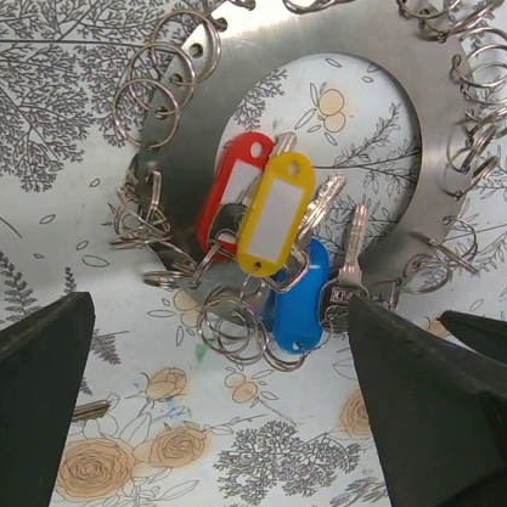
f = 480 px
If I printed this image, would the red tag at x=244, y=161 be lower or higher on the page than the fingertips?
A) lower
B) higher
B
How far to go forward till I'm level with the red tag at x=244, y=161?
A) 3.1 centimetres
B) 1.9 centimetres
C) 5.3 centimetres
C
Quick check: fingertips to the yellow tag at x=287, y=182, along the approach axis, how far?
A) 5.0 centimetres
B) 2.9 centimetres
A
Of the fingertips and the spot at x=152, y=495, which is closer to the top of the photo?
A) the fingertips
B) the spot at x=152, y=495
A
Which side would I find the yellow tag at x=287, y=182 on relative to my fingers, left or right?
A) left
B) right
B
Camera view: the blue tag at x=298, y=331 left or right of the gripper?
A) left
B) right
B
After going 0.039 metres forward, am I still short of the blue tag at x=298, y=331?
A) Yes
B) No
B
